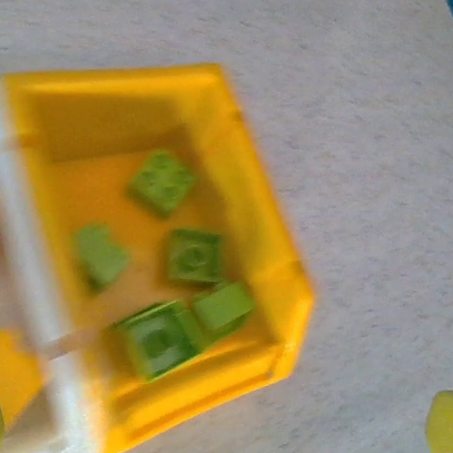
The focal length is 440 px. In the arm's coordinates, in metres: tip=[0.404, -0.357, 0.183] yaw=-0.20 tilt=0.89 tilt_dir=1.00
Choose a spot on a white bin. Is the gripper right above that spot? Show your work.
White bin: at (69, 410)
Going straight down, the gripper lands at: (113, 407)
Gap right in the picture ~ -0.019 m
Gap up in the picture ~ -0.001 m
Picture right, in the arm's axes = (cos(yaw), sin(yaw)) = (cos(-0.20), sin(-0.20)) = (0.980, -0.199)
Picture up, in the arm's axes = (-sin(yaw), cos(yaw)) = (0.199, 0.980)
Move = gap right * picture right + gap up * picture up = -0.019 * (0.980, -0.199) + (-0.001) * (0.199, 0.980) = (-0.019, 0.003) m
New position = tip + move = (0.404, -0.357) + (-0.019, 0.003) = (0.385, -0.354) m
Length of the move = sqrt((-0.019)**2 + 0.003**2) = 0.019 m
Lined up (within 0.02 m)? 0.019 < 0.02, so yes
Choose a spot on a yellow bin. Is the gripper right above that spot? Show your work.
Yellow bin: at (274, 254)
Going straight down, the gripper lands at: (113, 407)
Gap right in the picture ~ 0.074 m
Gap up in the picture ~ 0.076 m
Picture right, in the arm's axes = (cos(yaw), sin(yaw)) = (cos(-0.20), sin(-0.20)) = (0.980, -0.199)
Picture up, in the arm's axes = (-sin(yaw), cos(yaw)) = (0.199, 0.980)
Move = gap right * picture right + gap up * picture up = 0.074 * (0.980, -0.199) + 0.076 * (0.199, 0.980) = (0.088, 0.060) m
New position = tip + move = (0.404, -0.357) + (0.088, 0.060) = (0.492, -0.297) m
Length of the move = sqrt(0.088**2 + 0.060**2) = 0.107 m
Lined up (within 0.02 m)? 0.107 >= 0.02, so no
